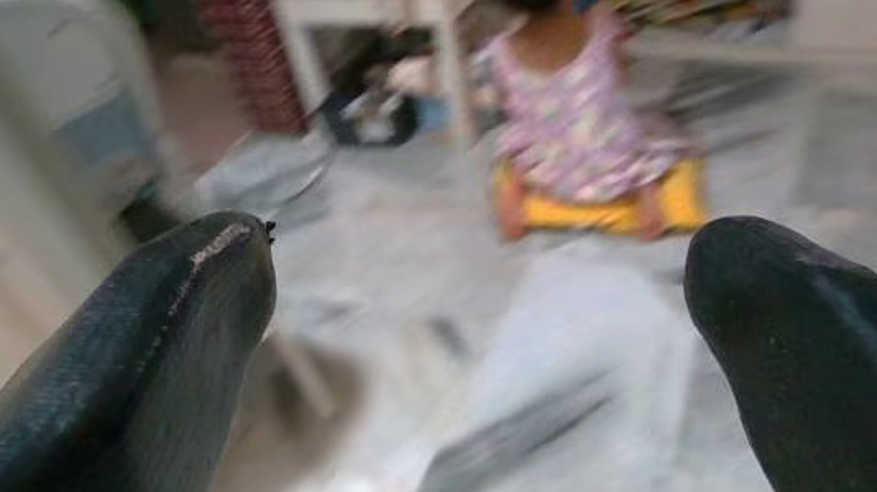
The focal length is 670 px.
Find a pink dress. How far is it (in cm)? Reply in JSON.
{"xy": [577, 141], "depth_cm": 112.4}
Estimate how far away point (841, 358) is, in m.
0.07
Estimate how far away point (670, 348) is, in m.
1.00
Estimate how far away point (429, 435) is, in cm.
96.3
